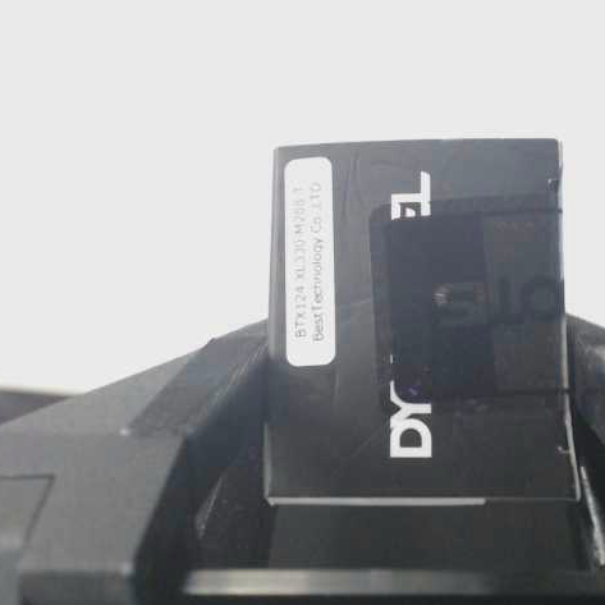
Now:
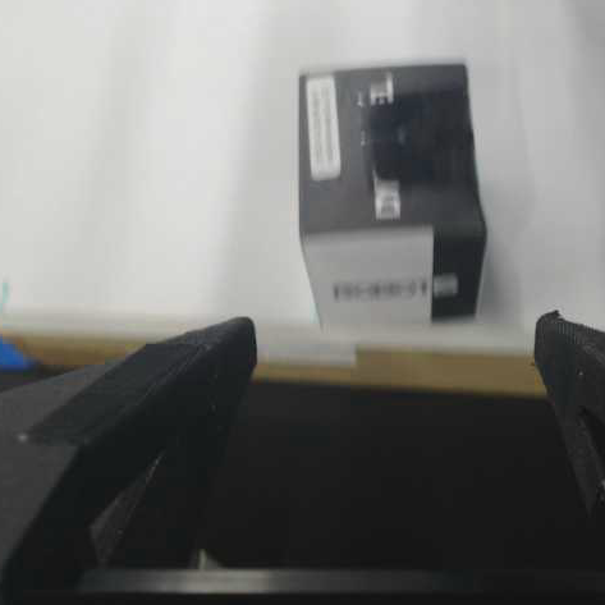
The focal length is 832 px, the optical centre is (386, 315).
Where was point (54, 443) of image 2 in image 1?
on the gripper
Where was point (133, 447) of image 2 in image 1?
on the gripper
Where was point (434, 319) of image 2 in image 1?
hidden
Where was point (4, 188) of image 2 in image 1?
out of view
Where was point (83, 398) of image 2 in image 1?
on the gripper
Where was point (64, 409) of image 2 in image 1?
on the gripper
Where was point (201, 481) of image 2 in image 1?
on the gripper
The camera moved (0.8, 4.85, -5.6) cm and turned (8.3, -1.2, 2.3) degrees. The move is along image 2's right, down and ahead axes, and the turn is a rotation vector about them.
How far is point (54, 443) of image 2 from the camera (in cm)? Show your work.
Same point in image 1: it moves with the camera, so can't triangulate
Depth: about 8.5 cm
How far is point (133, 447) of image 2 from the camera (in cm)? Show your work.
Same point in image 1: it moves with the camera, so can't triangulate
Depth: about 9.6 cm
